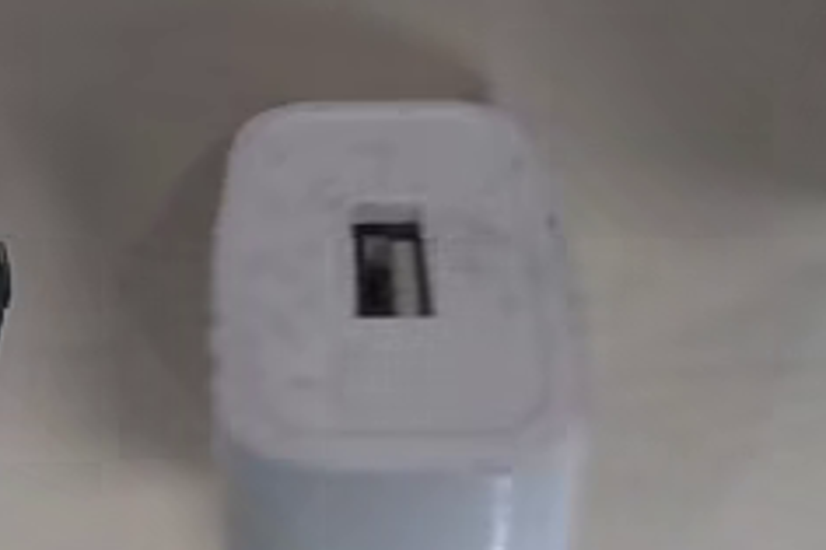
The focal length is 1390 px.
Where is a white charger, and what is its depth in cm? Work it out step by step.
Location: (390, 481)
Edge pixels: (222, 499), (579, 499)
Apparent size = 579 - 222 = 357 px
Real size: about 2.2 cm
Depth = focal length * real size / apparent size = 1390 * 2.2 / 357 = 8.6 cm
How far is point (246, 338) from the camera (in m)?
0.087
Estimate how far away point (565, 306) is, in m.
0.089
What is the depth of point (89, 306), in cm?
11.7
